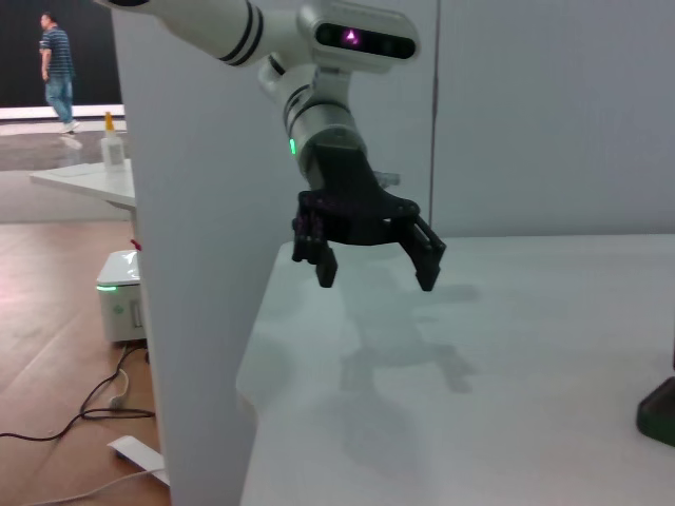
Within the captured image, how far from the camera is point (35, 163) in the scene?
178.26 inches

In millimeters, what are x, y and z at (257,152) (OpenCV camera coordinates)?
(-112, -132, 825)

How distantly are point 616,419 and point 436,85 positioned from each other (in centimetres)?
47.9

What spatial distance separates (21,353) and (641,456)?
2.55 meters

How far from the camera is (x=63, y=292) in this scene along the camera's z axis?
121.99 inches

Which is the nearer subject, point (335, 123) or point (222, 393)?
point (335, 123)

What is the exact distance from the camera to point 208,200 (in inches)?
33.36

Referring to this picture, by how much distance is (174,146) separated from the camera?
0.82 metres

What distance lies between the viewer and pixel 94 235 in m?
3.96

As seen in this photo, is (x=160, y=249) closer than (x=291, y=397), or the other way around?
(x=291, y=397)

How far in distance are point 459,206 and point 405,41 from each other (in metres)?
0.37

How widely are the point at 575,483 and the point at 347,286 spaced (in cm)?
33.7

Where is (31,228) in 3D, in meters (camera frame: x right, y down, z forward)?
(-1.988, -0.168, 4.091)

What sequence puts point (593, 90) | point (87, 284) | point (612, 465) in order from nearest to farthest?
point (612, 465), point (593, 90), point (87, 284)

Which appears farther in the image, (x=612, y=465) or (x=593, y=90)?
(x=593, y=90)

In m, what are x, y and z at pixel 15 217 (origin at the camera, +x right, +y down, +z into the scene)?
(-2.275, -0.256, 4.458)

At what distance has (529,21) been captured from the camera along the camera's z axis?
780 millimetres

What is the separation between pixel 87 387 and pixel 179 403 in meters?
1.50

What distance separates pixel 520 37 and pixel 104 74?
4.72m

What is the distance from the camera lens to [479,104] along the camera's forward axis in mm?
811

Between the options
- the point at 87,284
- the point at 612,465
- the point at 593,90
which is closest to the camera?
the point at 612,465

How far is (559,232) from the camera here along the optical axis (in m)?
0.88

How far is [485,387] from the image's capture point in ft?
1.61
